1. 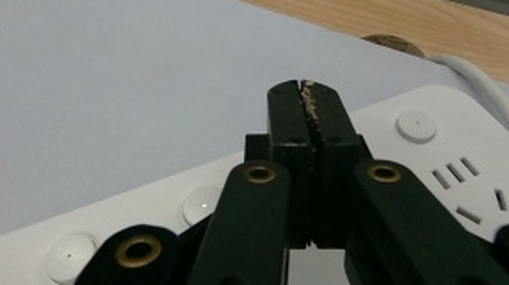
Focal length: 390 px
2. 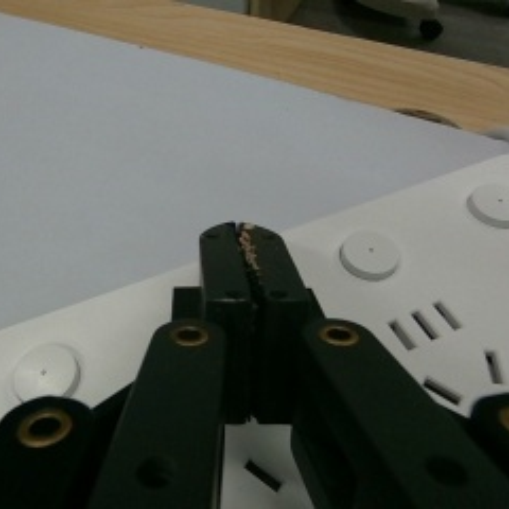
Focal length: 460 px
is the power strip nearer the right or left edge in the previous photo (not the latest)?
left
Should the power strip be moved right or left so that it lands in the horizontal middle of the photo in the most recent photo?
left
